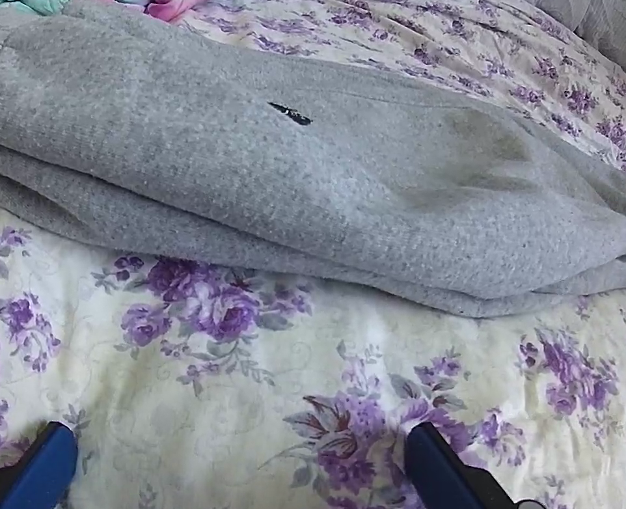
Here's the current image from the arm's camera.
<question>For this image, determine the depth of the bedspread @ (179, 383). Reply in plain English.</question>
<answer>I'd say 0.101 meters.</answer>
<question>Can you tell me whether the spot at (541, 282) or the spot at (201, 353) is closer to the camera? Reply in plain English.</question>
<answer>The spot at (201, 353), by the look of it.</answer>
<question>I need to know which of the spot at (424, 286) and the spot at (179, 416) is farther from the camera. Reply in plain English.</question>
<answer>The spot at (424, 286) lies farther out.</answer>
<question>What depth does the camera see the spot at (500, 462) at? Reply in plain English.</question>
<answer>Looks like 0.108 meters.</answer>
<question>Give an estimate of the distance between the bedspread @ (179, 383) and the spot at (163, 182). Reply in plain English.</question>
<answer>Straight line: 0.055 meters.</answer>
<question>Tell me the distance from the viewpoint to the spot at (36, 346). Reply in plain English.</question>
<answer>Maybe 0.092 meters.</answer>
<question>In three-dimensional space, how far apart are the spot at (541, 282) and the spot at (179, 416)? Reply in plain English.</question>
<answer>Somewhere around 0.145 meters.</answer>
<question>How far away from the viewer does the spot at (163, 182) sit? Reply in plain English.</question>
<answer>Depth: 0.100 meters.</answer>
